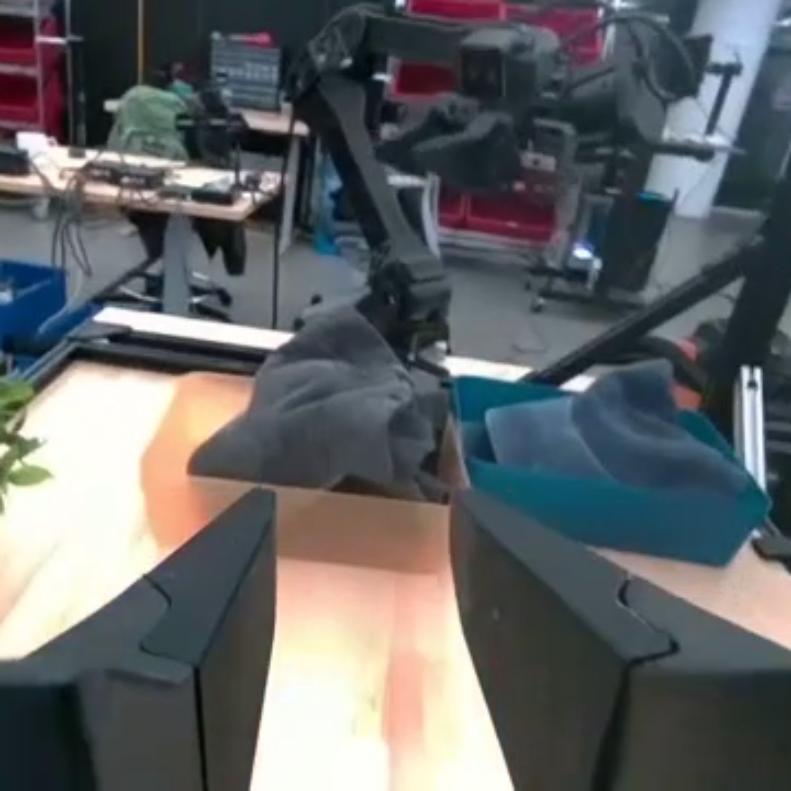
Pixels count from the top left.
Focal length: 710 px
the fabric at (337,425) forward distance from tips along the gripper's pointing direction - 14.8 inches
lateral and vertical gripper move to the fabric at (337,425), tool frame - right by 0.5 inches, then down by 5.3 inches
